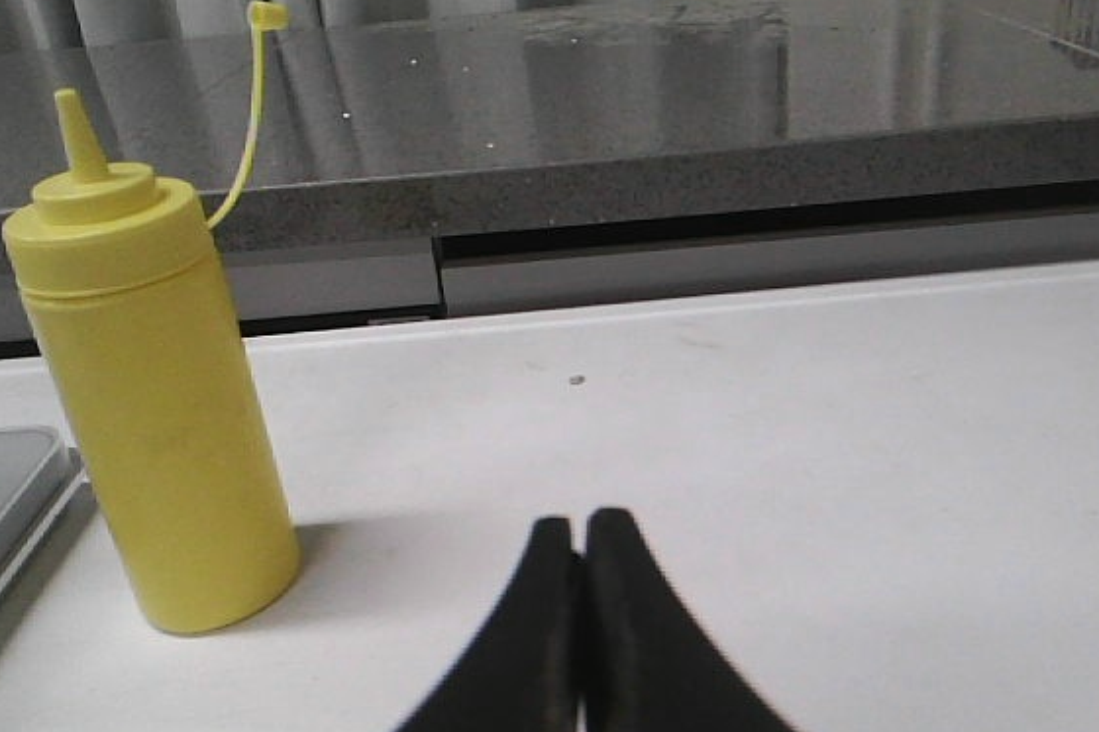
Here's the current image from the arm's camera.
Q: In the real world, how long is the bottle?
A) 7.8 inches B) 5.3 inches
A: A
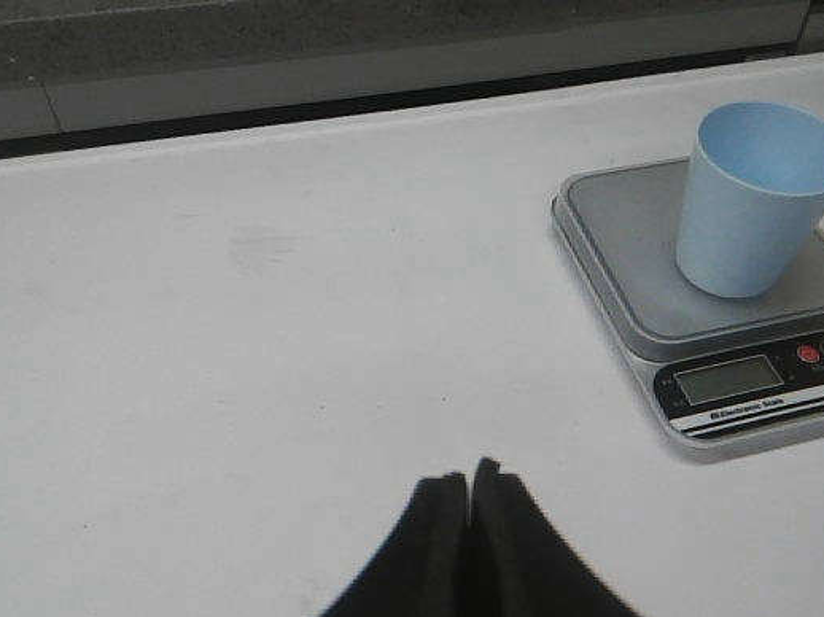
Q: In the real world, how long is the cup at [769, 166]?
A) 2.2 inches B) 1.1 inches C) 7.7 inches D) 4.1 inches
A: D
